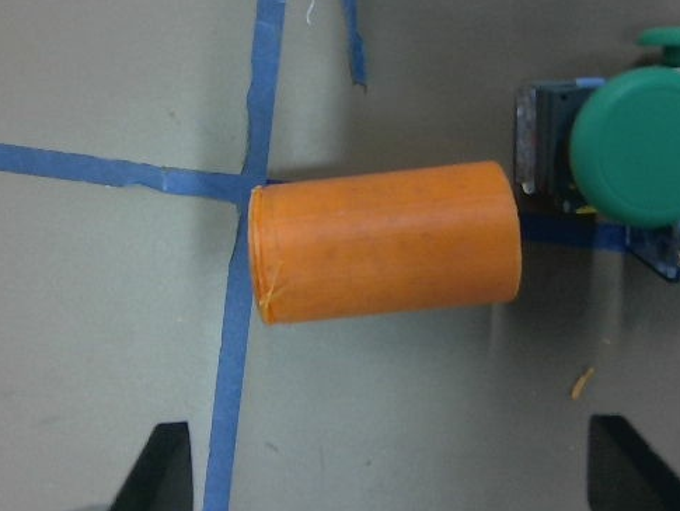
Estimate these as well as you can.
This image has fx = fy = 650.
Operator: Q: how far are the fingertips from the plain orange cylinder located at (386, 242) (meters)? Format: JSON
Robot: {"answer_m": 0.056}
